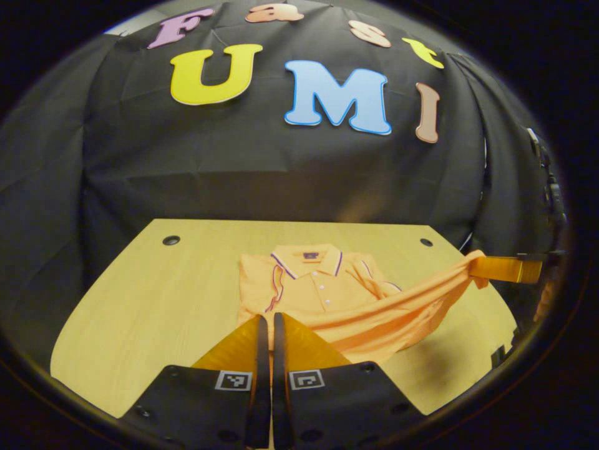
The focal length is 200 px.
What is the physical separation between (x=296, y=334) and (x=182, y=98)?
837 mm

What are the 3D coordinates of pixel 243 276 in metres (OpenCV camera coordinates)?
(-0.118, 0.126, 0.404)

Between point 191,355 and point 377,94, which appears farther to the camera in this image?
point 377,94

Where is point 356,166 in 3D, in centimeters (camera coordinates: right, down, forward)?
(20.8, -23.3, 66.3)

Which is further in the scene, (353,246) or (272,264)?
(353,246)

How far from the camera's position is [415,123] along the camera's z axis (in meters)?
0.616

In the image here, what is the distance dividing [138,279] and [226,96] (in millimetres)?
709

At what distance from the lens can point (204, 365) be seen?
5.9 cm

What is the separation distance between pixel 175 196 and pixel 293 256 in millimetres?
520

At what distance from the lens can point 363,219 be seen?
753 millimetres

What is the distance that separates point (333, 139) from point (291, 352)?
67.7cm

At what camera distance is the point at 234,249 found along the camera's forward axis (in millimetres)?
520

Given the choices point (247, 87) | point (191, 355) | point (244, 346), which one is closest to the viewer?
point (244, 346)

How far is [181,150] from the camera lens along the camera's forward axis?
577 mm

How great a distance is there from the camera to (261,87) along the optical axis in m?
0.528

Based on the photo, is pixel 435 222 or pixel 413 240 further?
pixel 435 222

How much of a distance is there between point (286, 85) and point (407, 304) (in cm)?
74.0

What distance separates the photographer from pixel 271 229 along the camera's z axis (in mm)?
642

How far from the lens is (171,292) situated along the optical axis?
337mm

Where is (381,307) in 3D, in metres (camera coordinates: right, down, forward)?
(0.078, 0.083, 0.158)

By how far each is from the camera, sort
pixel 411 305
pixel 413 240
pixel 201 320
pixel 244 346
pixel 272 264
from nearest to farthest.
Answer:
pixel 244 346, pixel 411 305, pixel 201 320, pixel 272 264, pixel 413 240

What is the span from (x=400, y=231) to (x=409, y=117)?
527 millimetres

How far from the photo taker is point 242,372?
5.7 centimetres
